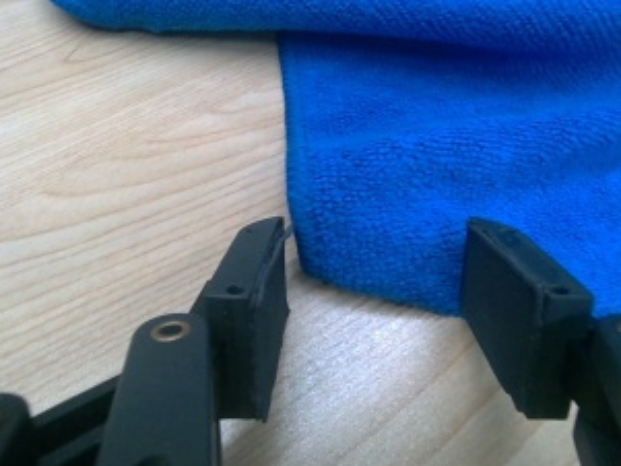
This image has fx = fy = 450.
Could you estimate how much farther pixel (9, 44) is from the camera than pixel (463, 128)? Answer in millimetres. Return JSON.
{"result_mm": 50}
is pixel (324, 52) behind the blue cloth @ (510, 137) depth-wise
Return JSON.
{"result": true}
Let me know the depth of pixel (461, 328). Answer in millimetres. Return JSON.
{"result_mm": 103}
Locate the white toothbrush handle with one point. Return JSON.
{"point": null}
